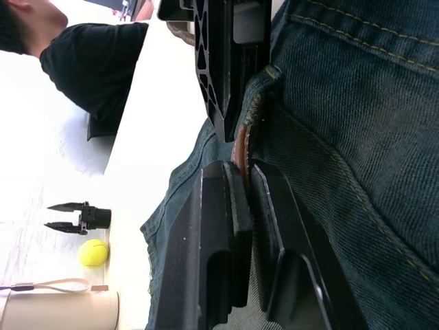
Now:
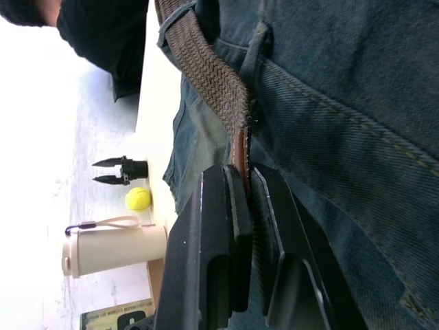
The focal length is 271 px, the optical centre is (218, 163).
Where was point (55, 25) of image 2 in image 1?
[37, 57]
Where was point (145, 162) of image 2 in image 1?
[109, 211]
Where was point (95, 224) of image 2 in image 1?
[33, 286]
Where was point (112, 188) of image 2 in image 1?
[66, 236]
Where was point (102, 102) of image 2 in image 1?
[74, 139]
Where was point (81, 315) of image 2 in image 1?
out of view
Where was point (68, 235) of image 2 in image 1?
out of view
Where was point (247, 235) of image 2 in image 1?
on the gripper
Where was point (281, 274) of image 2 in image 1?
on the gripper
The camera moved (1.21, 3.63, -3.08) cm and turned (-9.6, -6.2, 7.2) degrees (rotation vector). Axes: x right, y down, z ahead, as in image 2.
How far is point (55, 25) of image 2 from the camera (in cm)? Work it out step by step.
In image 1: (37, 57)
Lens distortion: small
Without the rotation = (37, 57) rotated by (9.6, 6.2, -7.2) degrees = (51, 33)
Parallax in y = 33 - 25 = 8 px, too small to triangulate
Depth by eye ≈ 88.8 cm
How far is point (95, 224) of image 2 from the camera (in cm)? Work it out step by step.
In image 1: (33, 286)
Lens distortion: small
Without the rotation = (33, 286) rotated by (9.6, 6.2, -7.2) degrees = (95, 247)
Parallax in y = 247 - 224 = 23 px
Pixels from centre = 247 - 163 = 84 px
Depth = (focal length × move down - pixels from centre × move ahead) / parallax = (271 × 3.63 - 84 × (-3.08)) / 23 = (983.73 - (-258.72)) / 23 = 1242.45 / 23 = 54.0 cm
